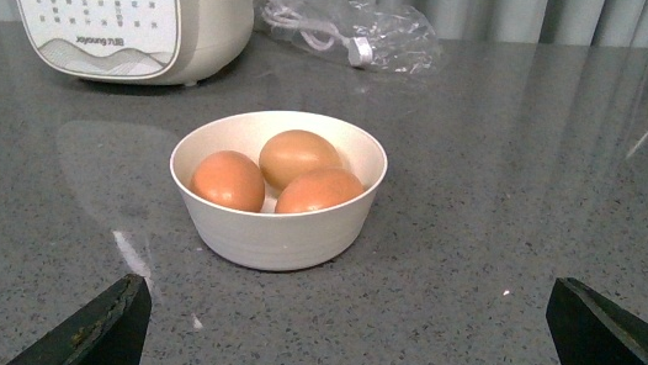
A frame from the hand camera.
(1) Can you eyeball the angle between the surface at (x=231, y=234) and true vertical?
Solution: ~16°
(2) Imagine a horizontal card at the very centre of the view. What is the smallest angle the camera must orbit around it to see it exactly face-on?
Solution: ~59°
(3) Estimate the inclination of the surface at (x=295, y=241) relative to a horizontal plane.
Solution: ~76°
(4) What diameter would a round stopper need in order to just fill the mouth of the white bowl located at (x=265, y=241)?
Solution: ~111 mm
